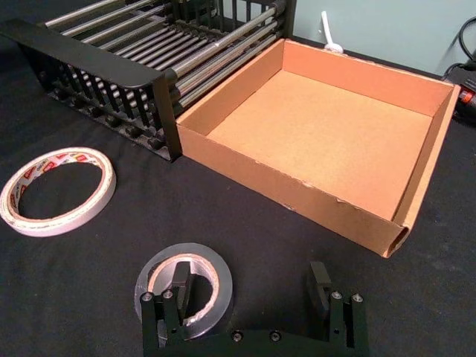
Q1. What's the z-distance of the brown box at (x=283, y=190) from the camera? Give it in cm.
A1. 22.9 cm

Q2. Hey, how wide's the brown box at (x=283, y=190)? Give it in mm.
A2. 199 mm

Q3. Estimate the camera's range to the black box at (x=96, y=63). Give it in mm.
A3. 229 mm

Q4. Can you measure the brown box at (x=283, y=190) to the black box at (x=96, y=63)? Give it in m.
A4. 0.178 m

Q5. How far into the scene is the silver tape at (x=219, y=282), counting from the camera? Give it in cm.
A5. 18.9 cm

